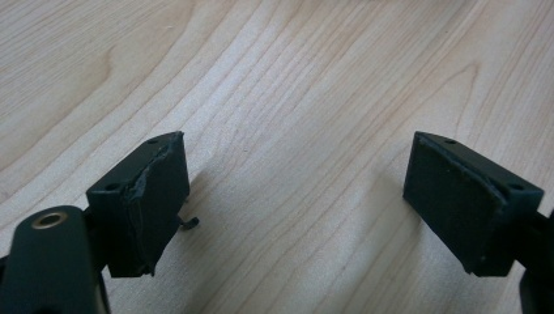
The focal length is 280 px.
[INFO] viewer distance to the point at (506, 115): 0.115 m.
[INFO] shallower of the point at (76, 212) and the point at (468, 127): The point at (76, 212).
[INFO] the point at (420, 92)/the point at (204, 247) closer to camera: The point at (204, 247).
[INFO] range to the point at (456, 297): 0.087 m.
